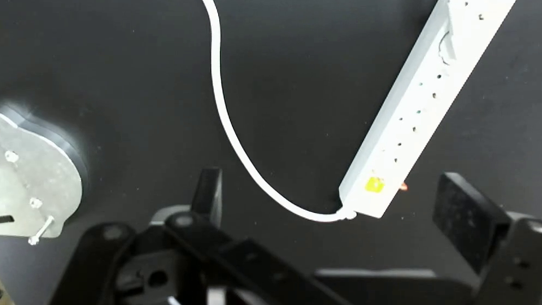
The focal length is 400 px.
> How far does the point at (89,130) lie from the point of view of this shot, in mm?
471mm
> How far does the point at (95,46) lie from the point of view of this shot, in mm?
420mm
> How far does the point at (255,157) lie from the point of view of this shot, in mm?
488mm
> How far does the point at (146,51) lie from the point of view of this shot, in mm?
423mm
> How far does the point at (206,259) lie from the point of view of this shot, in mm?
95mm
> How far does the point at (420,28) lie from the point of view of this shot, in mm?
409mm
